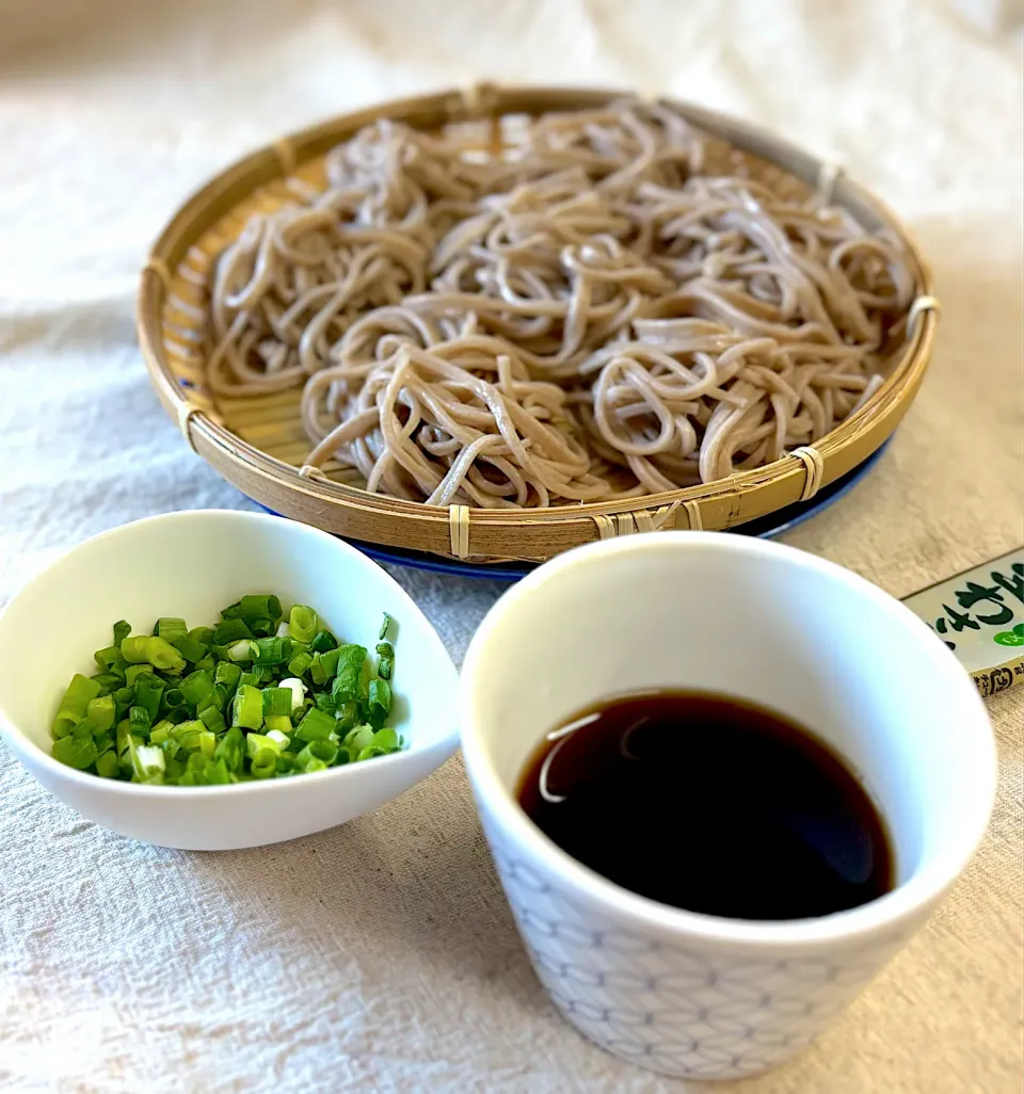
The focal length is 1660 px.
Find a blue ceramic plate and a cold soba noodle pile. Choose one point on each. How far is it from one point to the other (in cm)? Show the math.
Blue ceramic plate: pixel (522, 569), depth: about 39.5 cm
Cold soba noodle pile: pixel (554, 316), depth: about 45.2 cm
Difference across the image: about 6.9 cm
Depth difference = 45.2 - 39.5 = 5.7 cm
Total distance = sqrt(difference across the image^2 + depth difference^2) = sqrt(6.9^2 + 5.7^2) = 8.9 cm
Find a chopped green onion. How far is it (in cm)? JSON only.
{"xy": [201, 682], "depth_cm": 35.0}
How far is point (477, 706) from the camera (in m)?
0.305
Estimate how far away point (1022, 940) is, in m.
0.341
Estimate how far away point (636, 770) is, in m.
0.336
